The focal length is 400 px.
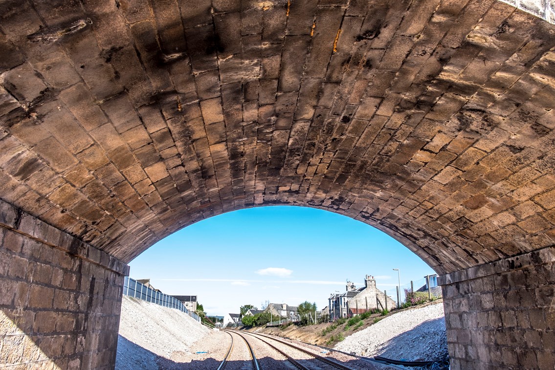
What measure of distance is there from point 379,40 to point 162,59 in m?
2.21

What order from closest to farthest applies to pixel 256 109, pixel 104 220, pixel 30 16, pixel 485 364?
1. pixel 30 16
2. pixel 256 109
3. pixel 104 220
4. pixel 485 364

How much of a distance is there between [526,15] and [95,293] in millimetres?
7621

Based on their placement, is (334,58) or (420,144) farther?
(420,144)

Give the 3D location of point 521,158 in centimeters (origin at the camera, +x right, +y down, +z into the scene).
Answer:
(337, -36, 558)

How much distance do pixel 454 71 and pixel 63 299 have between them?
6215 millimetres

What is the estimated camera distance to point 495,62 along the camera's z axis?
4.16 metres

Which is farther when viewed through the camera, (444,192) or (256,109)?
(444,192)

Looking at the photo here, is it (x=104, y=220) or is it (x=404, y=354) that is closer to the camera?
(x=104, y=220)

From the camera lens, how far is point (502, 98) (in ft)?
15.4

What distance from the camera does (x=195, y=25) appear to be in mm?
3654

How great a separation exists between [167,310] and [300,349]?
18.6m

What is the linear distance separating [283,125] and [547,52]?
332 cm

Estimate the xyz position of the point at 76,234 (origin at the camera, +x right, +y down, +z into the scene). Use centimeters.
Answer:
(-313, 77, 631)

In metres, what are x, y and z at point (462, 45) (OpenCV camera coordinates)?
(1.87, -1.40, 4.08)

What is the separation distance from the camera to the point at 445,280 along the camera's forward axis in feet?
34.3

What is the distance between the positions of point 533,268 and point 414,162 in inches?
113

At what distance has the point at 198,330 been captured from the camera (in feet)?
129

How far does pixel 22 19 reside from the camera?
2.95 meters

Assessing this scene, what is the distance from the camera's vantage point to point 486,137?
550cm

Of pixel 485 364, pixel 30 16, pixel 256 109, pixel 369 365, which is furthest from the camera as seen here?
pixel 369 365

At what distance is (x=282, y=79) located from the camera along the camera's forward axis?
486 centimetres

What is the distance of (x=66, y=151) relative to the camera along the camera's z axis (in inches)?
179
